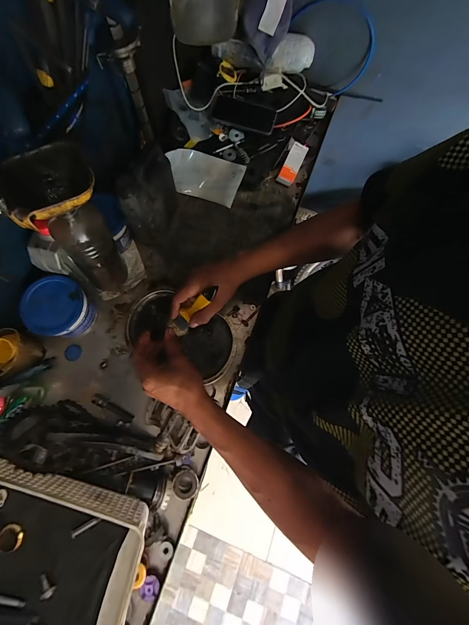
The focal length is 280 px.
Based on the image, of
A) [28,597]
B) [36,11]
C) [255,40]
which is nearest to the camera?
[36,11]

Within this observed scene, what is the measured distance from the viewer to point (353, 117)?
2.515ft

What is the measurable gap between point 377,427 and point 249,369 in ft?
0.94

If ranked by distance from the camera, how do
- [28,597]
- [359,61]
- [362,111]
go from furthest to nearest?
[362,111], [359,61], [28,597]

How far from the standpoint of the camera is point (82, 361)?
0.54 m

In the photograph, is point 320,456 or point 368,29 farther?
point 368,29

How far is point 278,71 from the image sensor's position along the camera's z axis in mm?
607

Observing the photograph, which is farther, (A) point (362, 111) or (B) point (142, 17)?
(A) point (362, 111)

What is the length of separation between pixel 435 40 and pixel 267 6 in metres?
0.38

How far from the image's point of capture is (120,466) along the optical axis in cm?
51.1

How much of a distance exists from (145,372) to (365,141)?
92.4cm

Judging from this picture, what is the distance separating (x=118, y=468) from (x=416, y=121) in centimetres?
109.0

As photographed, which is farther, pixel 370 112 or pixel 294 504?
pixel 370 112

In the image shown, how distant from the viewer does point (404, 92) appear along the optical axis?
683 millimetres

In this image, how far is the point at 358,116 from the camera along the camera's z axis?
0.76m

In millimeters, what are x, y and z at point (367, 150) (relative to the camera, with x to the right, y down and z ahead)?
(418, -527, 860)

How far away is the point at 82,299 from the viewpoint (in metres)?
0.48

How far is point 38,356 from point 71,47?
20.10 inches

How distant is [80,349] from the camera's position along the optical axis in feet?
1.78

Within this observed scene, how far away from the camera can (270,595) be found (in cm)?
128.4

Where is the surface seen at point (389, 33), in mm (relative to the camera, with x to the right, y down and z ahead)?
(353, -647, 585)

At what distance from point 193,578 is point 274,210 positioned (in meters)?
1.44

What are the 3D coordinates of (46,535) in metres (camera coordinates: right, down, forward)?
(-0.289, 0.328, 0.448)
